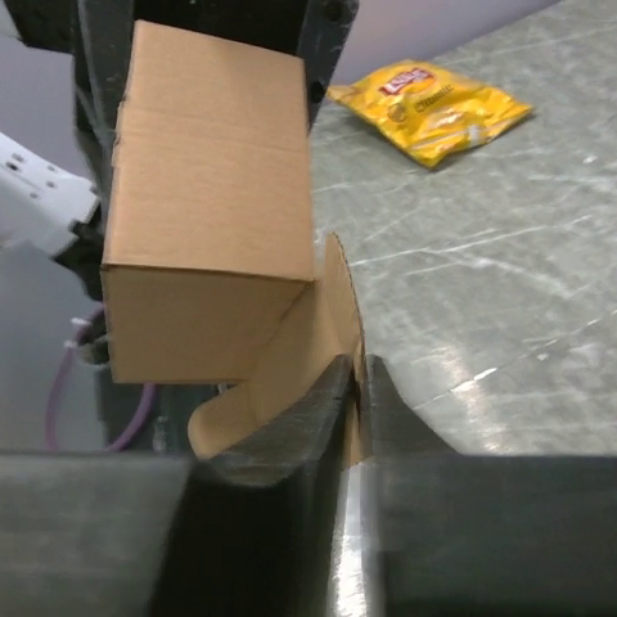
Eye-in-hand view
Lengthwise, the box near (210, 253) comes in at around 140 millimeters.
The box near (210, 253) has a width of 60 millimeters.
